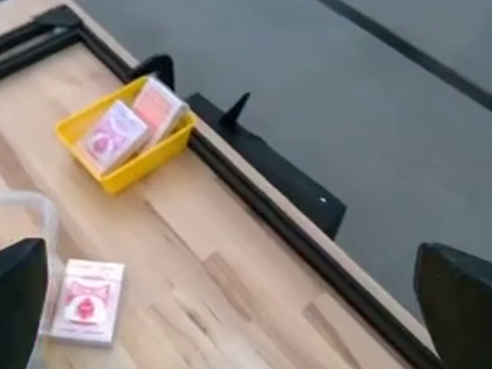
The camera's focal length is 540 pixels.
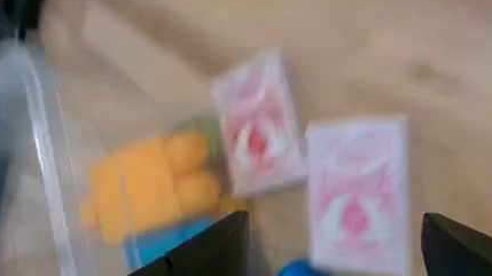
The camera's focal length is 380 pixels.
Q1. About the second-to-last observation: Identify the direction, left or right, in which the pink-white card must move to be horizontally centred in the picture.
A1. right

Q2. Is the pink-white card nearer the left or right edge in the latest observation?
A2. right

